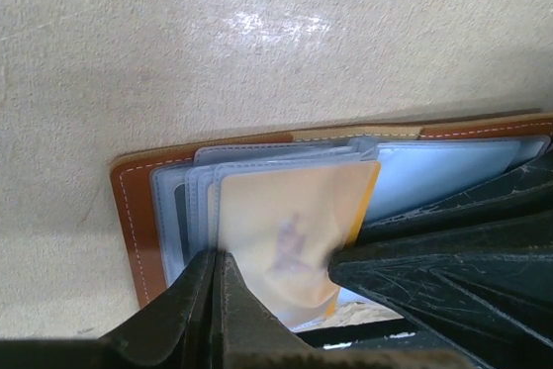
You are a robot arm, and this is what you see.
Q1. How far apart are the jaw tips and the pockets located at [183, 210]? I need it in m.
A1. The gap is 0.025 m.

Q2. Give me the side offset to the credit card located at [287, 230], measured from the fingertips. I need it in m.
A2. I'd say 0.025 m to the right.

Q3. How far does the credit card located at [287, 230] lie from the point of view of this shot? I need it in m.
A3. It's 0.149 m away.

